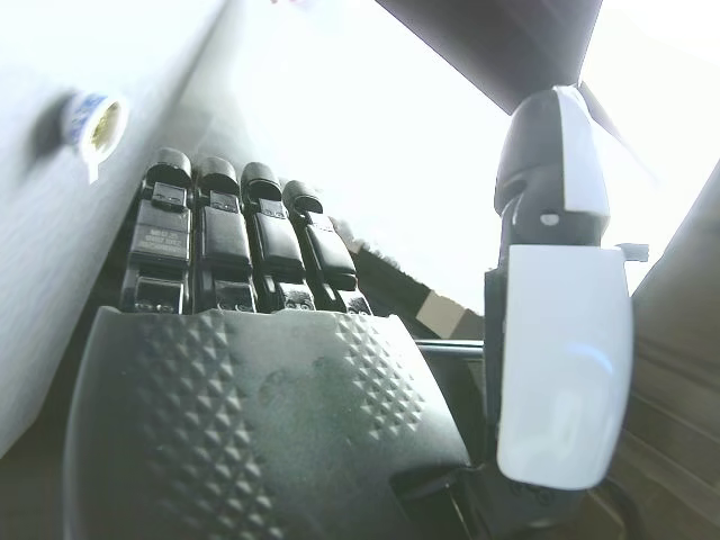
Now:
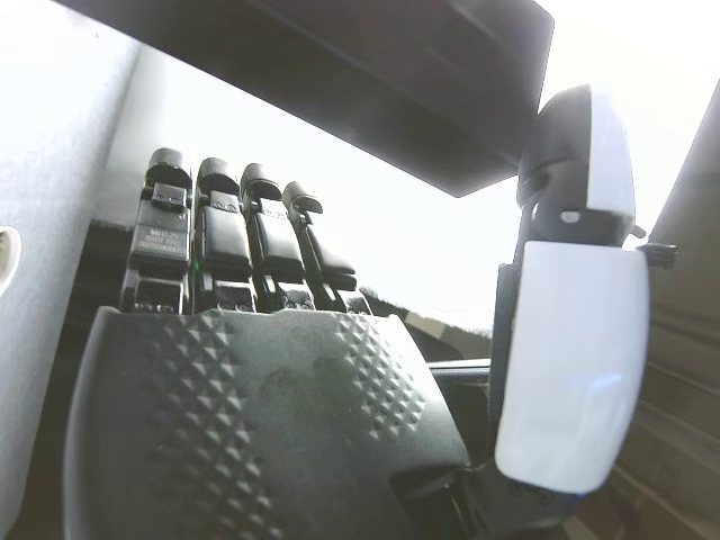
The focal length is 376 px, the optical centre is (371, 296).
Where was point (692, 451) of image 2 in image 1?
[682, 493]
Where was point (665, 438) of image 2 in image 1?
[656, 477]
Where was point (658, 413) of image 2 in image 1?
[652, 451]
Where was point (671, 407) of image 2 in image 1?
[665, 447]
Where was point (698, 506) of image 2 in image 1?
out of view
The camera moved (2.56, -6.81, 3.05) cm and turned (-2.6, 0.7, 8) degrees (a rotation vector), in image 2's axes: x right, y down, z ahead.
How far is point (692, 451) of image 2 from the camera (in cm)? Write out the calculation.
In image 1: (682, 493)
Lens distortion: too large to triangulate
Depth by eye ≈ 123.2 cm
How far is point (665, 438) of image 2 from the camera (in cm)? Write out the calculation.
In image 1: (656, 477)
Lens distortion: too large to triangulate
Depth by eye ≈ 129.9 cm
